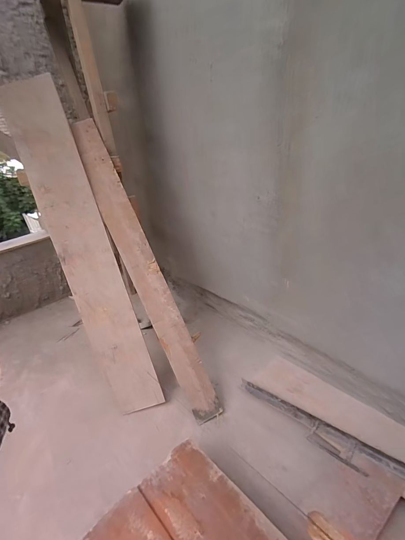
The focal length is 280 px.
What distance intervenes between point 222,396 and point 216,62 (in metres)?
1.204

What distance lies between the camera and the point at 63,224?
3.207 ft

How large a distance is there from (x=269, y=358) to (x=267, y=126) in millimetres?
879

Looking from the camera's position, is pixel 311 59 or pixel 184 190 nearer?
pixel 311 59

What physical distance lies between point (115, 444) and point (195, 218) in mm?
1012

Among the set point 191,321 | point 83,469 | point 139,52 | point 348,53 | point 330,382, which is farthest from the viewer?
point 191,321

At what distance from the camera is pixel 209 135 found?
44.82 inches

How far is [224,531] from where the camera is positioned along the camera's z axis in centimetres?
66.4

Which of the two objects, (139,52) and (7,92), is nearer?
(7,92)

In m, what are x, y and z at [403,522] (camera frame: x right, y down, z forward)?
(0.503, 0.636, 0.708)

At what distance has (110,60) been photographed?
4.527ft

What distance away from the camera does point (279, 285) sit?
44.23 inches

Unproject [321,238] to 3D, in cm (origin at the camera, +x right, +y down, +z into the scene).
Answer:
(39.2, -10.3, 94.7)

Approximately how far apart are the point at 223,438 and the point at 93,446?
0.458 m

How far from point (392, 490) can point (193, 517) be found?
520 mm

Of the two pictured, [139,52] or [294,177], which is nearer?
[294,177]

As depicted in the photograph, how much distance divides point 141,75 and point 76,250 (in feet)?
2.824

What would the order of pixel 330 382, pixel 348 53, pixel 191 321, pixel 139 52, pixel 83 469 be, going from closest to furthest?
1. pixel 348 53
2. pixel 83 469
3. pixel 330 382
4. pixel 139 52
5. pixel 191 321

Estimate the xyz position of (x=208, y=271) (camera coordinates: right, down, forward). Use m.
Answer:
(0.029, 0.009, 1.471)

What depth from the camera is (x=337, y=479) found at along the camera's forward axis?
793mm

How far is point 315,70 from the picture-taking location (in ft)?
2.427

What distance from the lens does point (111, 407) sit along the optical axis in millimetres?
1090

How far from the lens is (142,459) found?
3.014 ft
